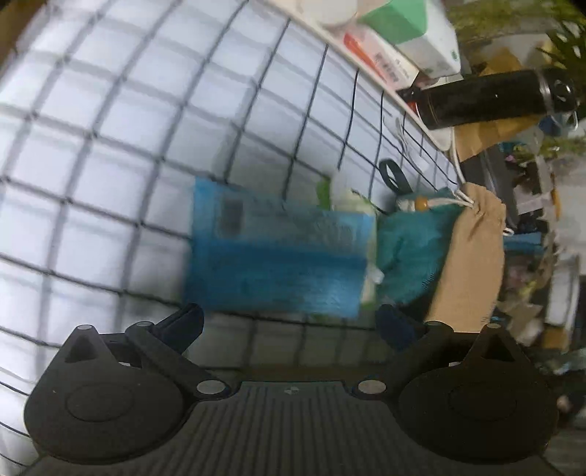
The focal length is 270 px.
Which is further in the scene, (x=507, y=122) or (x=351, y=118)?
(x=507, y=122)

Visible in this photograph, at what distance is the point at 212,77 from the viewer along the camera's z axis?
153 millimetres

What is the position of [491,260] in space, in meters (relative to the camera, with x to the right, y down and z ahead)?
(0.171, 0.014, 0.185)

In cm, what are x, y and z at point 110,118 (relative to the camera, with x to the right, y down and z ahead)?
(-10.3, -7.2, 11.8)

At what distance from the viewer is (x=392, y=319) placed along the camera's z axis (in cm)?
11.4

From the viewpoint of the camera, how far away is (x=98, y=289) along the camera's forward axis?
119 millimetres

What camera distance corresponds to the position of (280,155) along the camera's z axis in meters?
0.19

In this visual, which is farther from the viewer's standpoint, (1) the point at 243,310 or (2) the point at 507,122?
(2) the point at 507,122

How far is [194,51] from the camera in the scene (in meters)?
0.14

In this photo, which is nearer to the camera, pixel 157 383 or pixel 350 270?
pixel 157 383

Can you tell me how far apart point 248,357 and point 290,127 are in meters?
0.17

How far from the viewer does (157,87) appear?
0.435ft

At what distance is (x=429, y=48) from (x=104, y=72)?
296 millimetres

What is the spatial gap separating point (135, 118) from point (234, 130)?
66mm

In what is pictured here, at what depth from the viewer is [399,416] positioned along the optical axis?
4.7 cm

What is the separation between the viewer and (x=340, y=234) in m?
0.18

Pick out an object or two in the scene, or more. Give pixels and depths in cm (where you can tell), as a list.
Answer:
- teal mesh sponge (410,253)
- blurred flat blue packet (274,260): 16.8 cm
